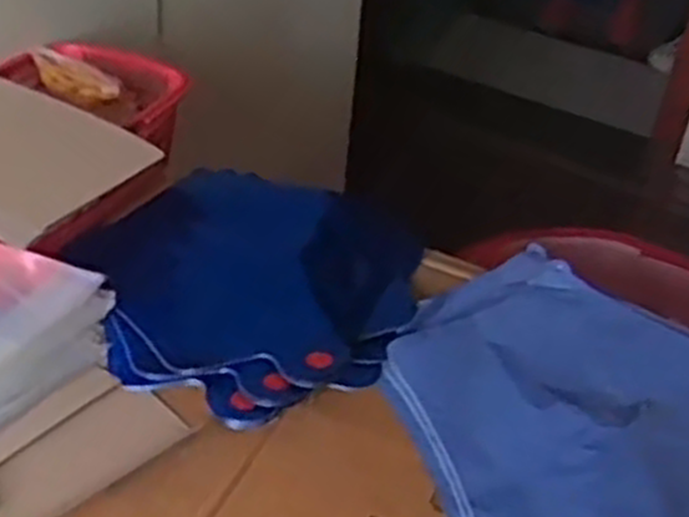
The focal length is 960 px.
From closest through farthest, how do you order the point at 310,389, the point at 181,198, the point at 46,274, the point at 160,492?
1. the point at 160,492
2. the point at 310,389
3. the point at 46,274
4. the point at 181,198

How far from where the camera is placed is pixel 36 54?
734 mm

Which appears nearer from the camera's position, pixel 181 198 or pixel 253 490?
pixel 253 490

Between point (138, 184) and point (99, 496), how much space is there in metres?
0.236

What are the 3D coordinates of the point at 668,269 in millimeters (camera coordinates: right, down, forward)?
(381, 13, 1128)

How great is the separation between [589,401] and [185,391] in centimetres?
25.7

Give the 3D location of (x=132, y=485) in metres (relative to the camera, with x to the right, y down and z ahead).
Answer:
(-0.115, 0.123, 0.524)

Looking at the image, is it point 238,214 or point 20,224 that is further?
point 238,214

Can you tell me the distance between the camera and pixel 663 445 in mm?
593

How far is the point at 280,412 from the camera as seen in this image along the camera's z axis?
0.570 m

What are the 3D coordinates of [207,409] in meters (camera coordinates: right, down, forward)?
(-0.081, 0.089, 0.568)

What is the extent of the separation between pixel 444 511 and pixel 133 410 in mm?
192

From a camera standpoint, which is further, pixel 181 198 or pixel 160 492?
pixel 181 198

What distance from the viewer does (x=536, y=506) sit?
0.523m

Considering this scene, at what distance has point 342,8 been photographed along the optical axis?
56.44 inches

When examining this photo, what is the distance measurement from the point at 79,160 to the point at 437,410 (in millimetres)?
301

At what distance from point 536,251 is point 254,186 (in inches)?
9.06

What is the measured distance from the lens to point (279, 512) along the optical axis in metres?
0.522

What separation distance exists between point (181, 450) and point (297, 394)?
0.076m

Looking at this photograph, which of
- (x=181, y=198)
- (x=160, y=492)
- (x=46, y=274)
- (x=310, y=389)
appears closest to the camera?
(x=160, y=492)

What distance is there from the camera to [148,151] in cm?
65.3

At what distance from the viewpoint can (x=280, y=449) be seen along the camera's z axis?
55.4 cm

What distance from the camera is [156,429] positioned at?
563 mm
